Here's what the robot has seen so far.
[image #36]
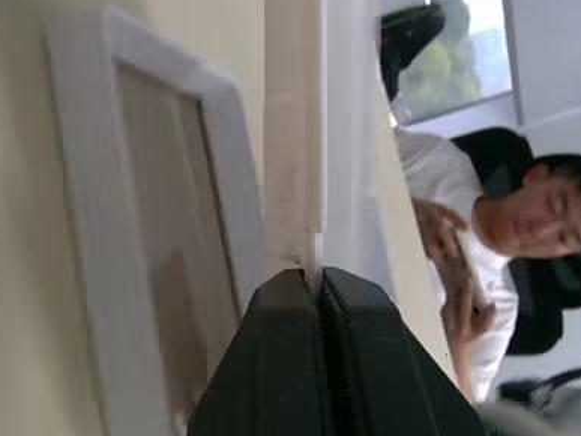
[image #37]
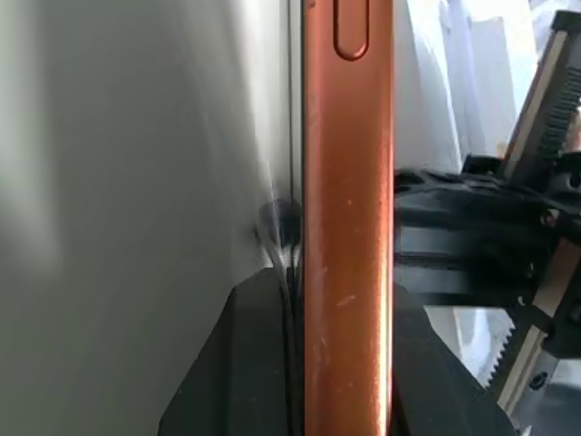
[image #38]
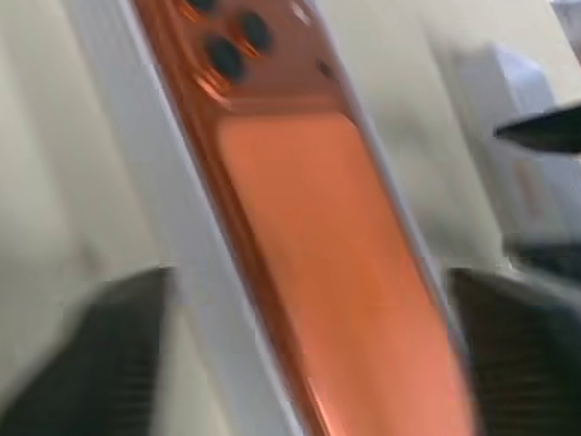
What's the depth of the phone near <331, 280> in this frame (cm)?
15.4 centimetres
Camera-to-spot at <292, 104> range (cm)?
17.2 centimetres
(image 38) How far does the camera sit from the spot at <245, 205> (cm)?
13.9 centimetres
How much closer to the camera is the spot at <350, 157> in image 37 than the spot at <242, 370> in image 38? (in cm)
7.3 centimetres
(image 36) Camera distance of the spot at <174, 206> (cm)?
21.5 centimetres
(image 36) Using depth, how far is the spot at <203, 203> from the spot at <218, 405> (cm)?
17.7 centimetres
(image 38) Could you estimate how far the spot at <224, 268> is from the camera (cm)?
13.2 centimetres
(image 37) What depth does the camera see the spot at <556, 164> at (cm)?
16.1 centimetres
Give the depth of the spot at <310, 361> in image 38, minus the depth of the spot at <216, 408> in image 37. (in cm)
7.2 centimetres
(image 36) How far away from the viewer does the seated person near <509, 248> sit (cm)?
108.5 centimetres
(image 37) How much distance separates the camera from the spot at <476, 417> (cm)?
6.5 centimetres
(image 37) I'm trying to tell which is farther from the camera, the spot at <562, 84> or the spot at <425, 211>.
the spot at <562, 84>
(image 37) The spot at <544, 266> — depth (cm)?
14.7 centimetres
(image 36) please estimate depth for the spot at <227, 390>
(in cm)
6.7 centimetres
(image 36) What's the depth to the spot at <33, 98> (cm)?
16.3 centimetres
